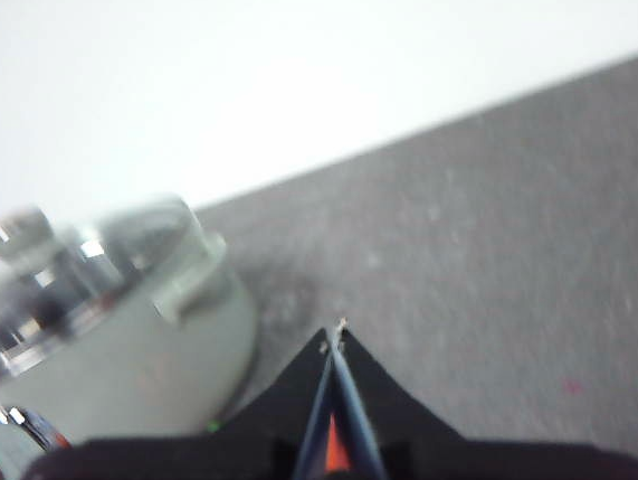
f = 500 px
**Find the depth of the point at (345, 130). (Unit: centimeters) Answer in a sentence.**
Measured from the camera, the point at (345, 130) is 80.9cm away.

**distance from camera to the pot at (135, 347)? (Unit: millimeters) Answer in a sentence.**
The camera is separated from the pot at (135, 347) by 335mm.

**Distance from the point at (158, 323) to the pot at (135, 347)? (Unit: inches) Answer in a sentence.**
In the real scene, the pot at (135, 347) and the point at (158, 323) are separated by 0.8in, point to point.

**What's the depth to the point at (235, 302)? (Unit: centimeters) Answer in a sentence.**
The point at (235, 302) sits 41.5cm from the camera.

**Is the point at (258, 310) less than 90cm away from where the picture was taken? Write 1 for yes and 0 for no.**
1

